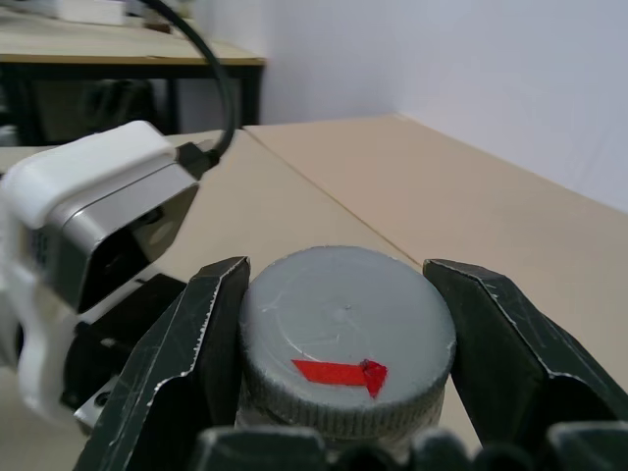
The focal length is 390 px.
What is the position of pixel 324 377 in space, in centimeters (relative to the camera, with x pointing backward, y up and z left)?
(-6.9, -2.6, -0.2)

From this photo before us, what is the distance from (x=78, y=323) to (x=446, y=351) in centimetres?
13.1

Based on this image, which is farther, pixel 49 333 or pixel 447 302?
pixel 49 333

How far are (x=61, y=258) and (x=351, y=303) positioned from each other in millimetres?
84

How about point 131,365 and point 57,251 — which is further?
point 57,251

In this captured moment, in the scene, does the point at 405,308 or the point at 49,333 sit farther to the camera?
the point at 49,333

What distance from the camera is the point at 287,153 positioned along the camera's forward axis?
62.5cm

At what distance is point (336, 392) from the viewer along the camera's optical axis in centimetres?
6.7

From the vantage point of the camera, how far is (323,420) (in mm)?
66

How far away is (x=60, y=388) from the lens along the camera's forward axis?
143 millimetres

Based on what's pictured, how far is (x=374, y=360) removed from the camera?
7.2 cm

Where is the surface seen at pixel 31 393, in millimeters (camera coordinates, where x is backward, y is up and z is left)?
(-138, -58, 100)

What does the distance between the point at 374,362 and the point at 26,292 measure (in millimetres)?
114

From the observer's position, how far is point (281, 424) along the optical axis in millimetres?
73

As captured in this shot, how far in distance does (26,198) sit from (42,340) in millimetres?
59

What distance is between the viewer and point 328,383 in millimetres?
68

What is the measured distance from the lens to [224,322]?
0.236 feet

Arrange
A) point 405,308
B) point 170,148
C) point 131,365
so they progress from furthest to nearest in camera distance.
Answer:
point 170,148 → point 405,308 → point 131,365

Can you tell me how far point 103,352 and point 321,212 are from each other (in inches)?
13.98

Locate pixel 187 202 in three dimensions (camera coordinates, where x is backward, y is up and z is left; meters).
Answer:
(-0.135, 0.011, 0.043)

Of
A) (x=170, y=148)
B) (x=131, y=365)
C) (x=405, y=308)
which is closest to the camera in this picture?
(x=131, y=365)

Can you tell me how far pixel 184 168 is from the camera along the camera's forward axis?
0.473 ft
